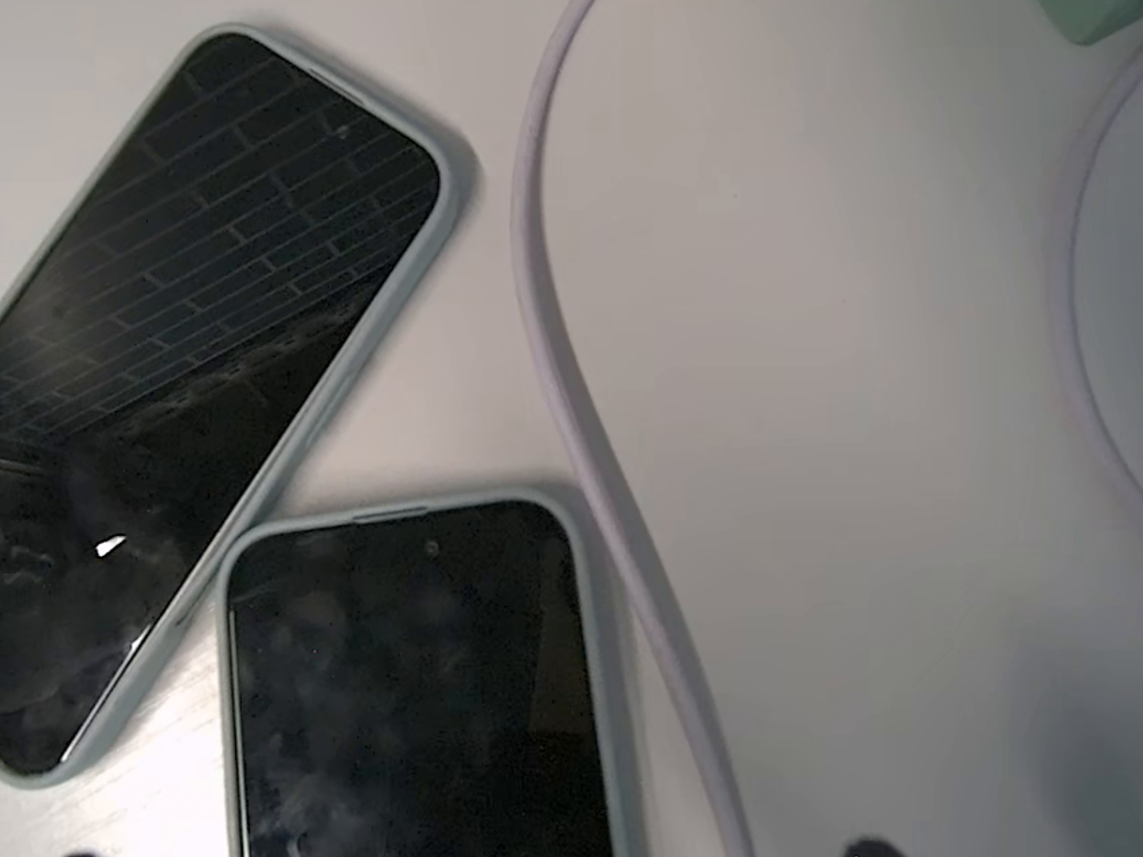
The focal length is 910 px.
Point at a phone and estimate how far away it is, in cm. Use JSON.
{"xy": [148, 384], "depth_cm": 19.4}
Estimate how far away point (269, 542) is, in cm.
18.4
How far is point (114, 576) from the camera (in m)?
0.187
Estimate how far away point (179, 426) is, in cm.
19.1
